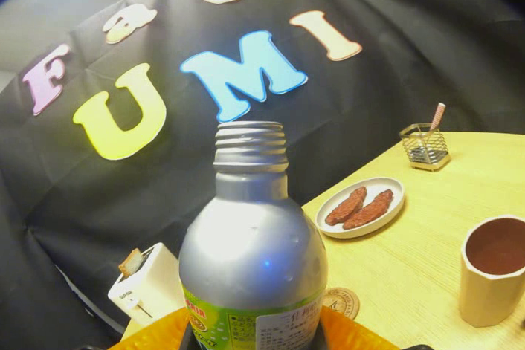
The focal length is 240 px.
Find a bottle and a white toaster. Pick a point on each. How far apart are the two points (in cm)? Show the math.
Bottle: at (251, 266), depth ≈ 7.7 cm
White toaster: at (147, 284), depth ≈ 38.8 cm
Gap across the image ≈ 23.6 cm
Depth gap = 38.8 − 7.7 = 31.1 cm
Distance = √(gap across the image² + depth gap²) = √(23.6² + 31.1²) = 39.0 cm
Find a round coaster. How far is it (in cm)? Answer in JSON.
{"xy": [342, 300], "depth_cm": 32.4}
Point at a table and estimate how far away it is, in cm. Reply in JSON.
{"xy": [441, 282], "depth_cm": 24.7}
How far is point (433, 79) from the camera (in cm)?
67.2
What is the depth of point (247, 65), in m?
0.667
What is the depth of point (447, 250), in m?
0.284
